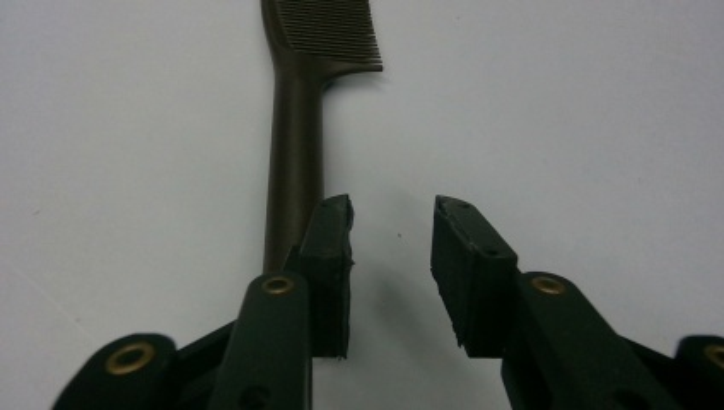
Q: How far away from the viewer does the dark comb seen at (294, 146) sit? Measure in inches.
A: 5.2
Q: Could you check which is nearer to the camera, the spot at pixel (383, 267) or the spot at pixel (347, 60)?
A: spot at pixel (383, 267)
Q: Please report the distance between the lens and the spot at pixel (610, 57). Measure in inches.
A: 7.3
Q: Guess how far the spot at pixel (511, 306) is from the lens. Measure in inches.
A: 2.8
Q: Which is closest to the camera between the spot at pixel (238, 299) and the spot at pixel (422, 65)?
A: spot at pixel (238, 299)
Q: please estimate depth for the spot at pixel (709, 250)
Measure in inches.
A: 5.6
